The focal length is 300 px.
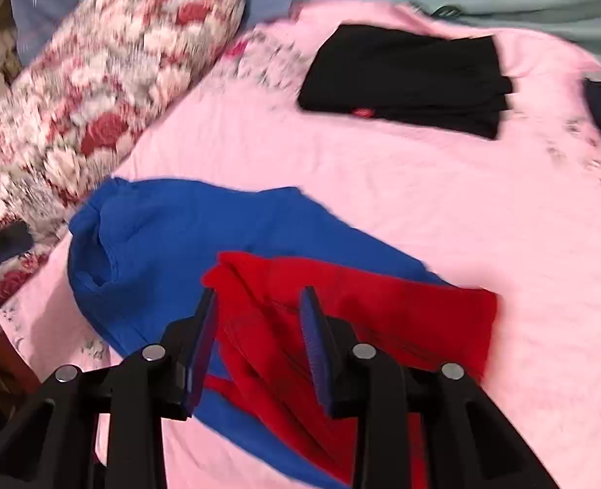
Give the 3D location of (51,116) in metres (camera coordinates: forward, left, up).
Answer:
(0.299, 0.362, 0.184)

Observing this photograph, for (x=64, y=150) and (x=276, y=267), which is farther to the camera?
(x=64, y=150)

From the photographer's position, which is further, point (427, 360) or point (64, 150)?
point (64, 150)

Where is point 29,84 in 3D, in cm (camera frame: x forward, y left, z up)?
(36.2, 55.4, 32.6)

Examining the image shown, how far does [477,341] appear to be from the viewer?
163 mm

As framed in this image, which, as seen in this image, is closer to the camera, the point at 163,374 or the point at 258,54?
the point at 163,374

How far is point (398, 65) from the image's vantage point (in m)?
0.31

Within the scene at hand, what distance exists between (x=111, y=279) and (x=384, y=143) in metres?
0.32

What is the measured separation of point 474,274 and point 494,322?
4.4cm

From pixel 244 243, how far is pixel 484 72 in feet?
1.11

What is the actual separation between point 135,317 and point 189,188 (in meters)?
0.14

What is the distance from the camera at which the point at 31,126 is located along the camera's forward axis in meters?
0.30

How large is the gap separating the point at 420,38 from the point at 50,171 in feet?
1.76

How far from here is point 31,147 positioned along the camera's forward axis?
0.927 ft

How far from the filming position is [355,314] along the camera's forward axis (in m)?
0.18

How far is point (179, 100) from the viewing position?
0.43m

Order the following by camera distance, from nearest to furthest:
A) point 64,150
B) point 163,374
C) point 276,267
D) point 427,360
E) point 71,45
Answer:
point 163,374, point 427,360, point 276,267, point 64,150, point 71,45

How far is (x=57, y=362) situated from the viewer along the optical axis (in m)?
0.21

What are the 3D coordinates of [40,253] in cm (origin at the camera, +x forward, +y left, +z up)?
(29.3, 34.7, -2.1)

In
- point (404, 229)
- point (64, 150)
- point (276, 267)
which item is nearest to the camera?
point (276, 267)

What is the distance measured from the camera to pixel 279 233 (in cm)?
25.3

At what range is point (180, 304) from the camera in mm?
233

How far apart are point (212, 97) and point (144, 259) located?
0.29 m
